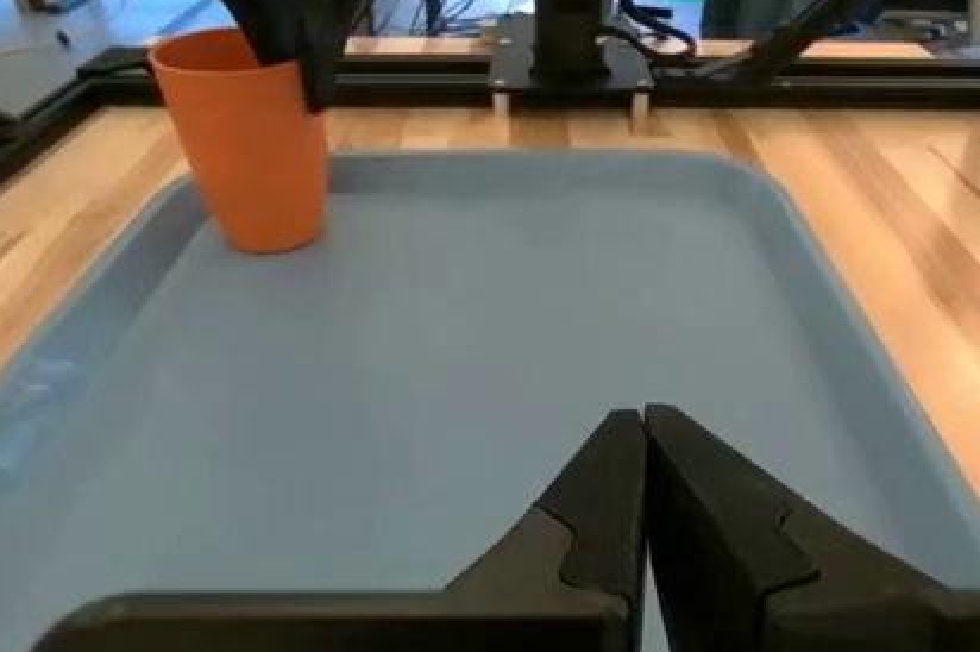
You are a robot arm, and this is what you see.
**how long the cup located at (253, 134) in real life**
117 millimetres

